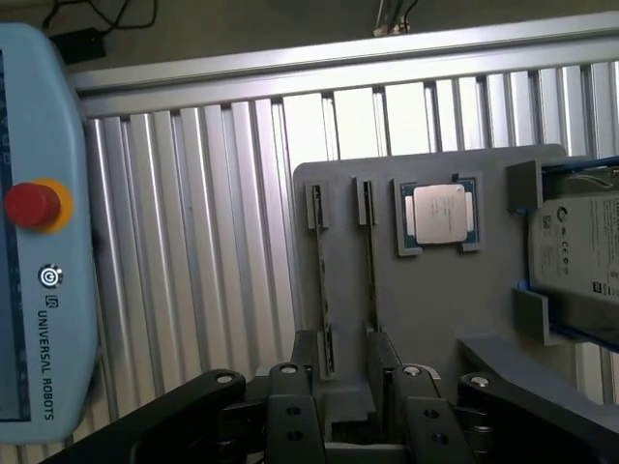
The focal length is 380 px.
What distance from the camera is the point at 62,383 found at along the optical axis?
26.7cm

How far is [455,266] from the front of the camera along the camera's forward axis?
0.951 feet

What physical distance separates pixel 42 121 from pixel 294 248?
0.197 m

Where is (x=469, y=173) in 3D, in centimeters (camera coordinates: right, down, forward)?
(11.7, -4.6, 27.6)

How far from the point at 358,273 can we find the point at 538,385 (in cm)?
13.4

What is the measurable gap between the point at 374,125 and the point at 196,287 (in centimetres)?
18.9

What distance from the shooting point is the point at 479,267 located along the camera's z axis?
0.290m

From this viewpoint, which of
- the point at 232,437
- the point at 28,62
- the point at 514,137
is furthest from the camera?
the point at 514,137

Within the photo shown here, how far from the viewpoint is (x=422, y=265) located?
290mm

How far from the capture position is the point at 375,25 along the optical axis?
44.20 inches

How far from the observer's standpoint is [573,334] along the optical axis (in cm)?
24.5

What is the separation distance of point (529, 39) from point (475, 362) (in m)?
0.247

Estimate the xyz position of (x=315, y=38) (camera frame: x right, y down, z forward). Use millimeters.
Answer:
(21, -592, 1128)

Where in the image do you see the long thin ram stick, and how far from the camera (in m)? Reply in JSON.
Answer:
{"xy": [320, 280], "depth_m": 0.288}

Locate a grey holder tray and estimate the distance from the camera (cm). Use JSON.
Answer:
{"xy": [435, 310], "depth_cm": 29.2}

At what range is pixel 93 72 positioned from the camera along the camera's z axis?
0.960 feet

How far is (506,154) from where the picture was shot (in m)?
0.286

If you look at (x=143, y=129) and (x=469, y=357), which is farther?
(x=143, y=129)

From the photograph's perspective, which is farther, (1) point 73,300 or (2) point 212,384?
(1) point 73,300
